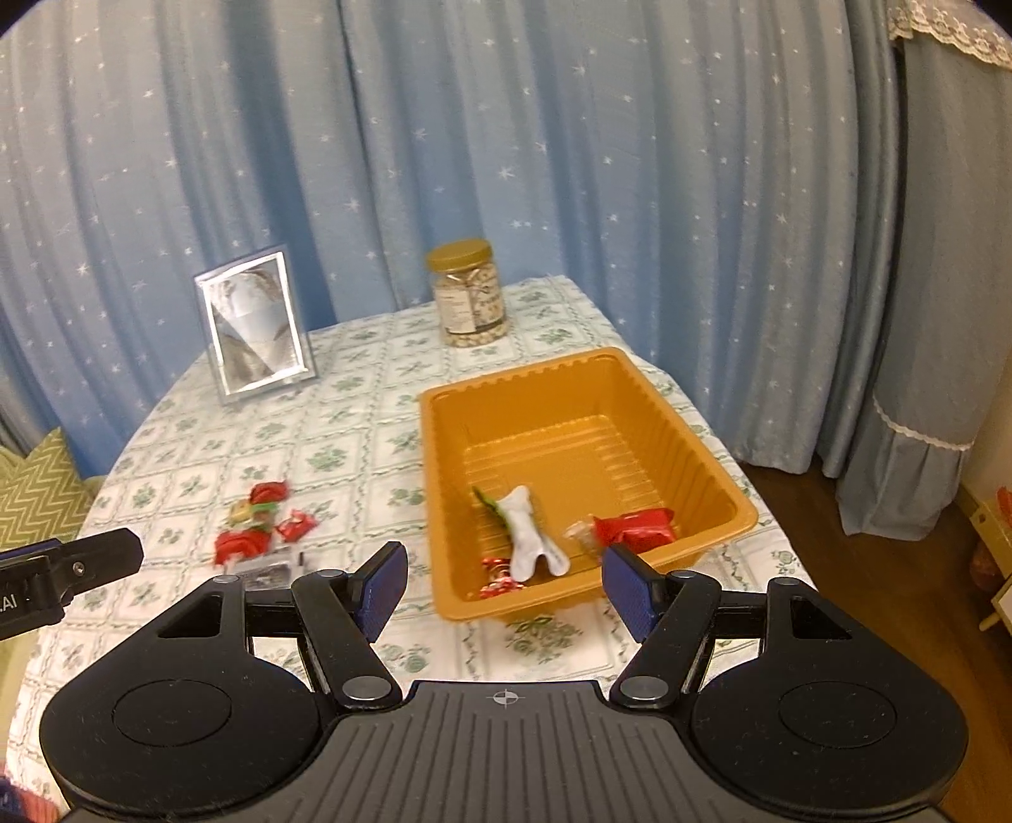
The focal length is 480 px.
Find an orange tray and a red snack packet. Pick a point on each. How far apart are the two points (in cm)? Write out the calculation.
Orange tray: at (581, 430), depth ≈ 48.5 cm
Red snack packet: at (265, 492), depth ≈ 46.3 cm
Difference across the image ≈ 34.3 cm
Depth difference = 48.5 − 46.3 = 2.2 cm
Total distance = √(difference across the image² + depth difference²) = √(34.3² + 2.2²) = 34.4 cm
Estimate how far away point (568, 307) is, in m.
0.732
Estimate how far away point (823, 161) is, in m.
0.794
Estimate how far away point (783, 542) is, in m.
0.326
